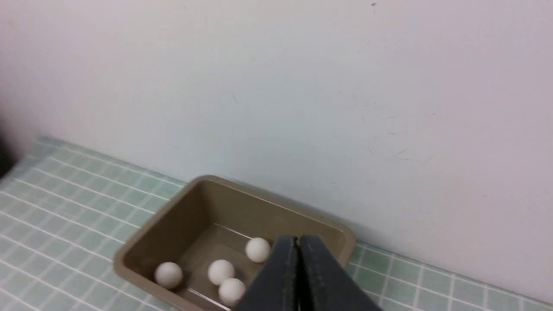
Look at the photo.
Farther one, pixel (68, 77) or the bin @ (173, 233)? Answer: Pixel (68, 77).
